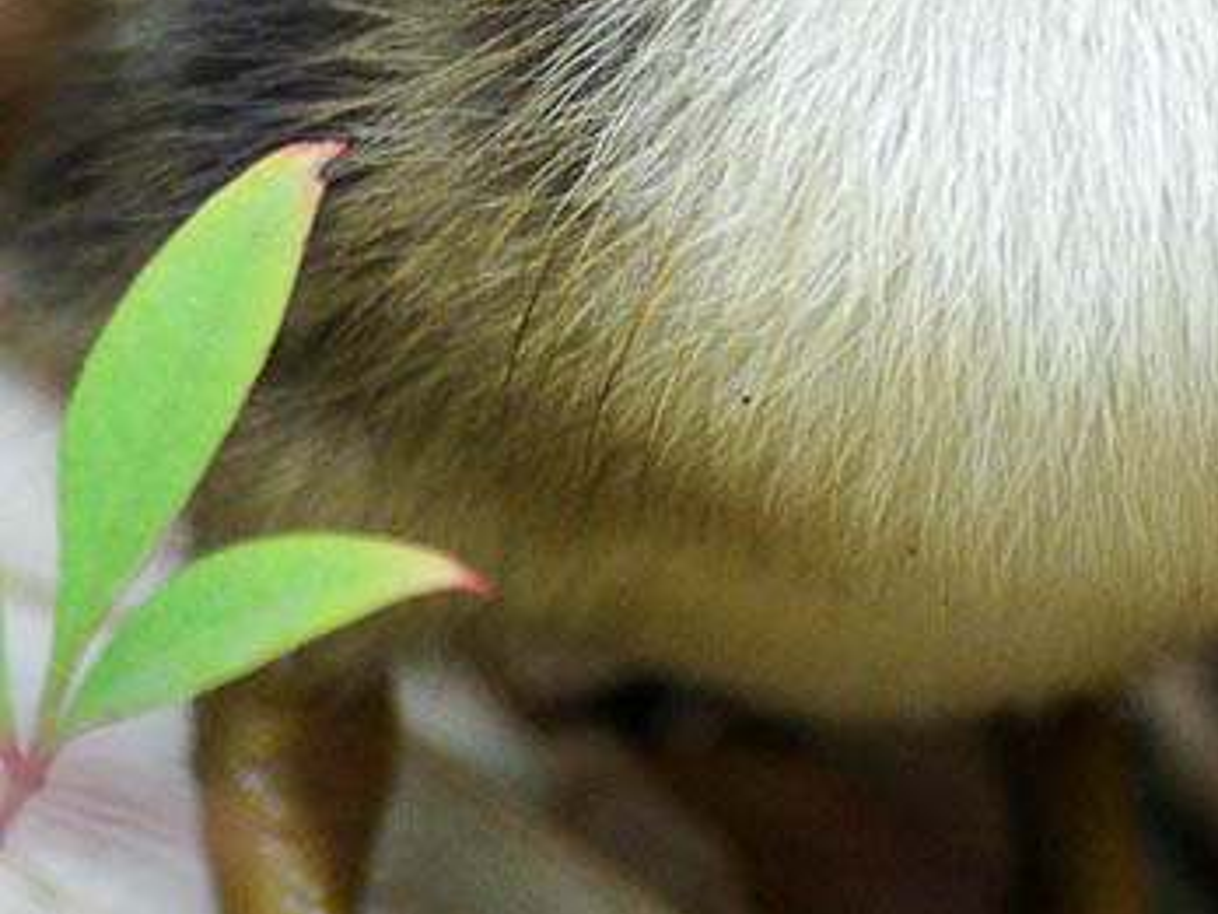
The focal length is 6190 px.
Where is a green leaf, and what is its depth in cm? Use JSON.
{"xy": [173, 379], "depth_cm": 19.4}
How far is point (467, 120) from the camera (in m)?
0.23
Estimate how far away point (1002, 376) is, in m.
0.22
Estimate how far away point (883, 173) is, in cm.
21.5
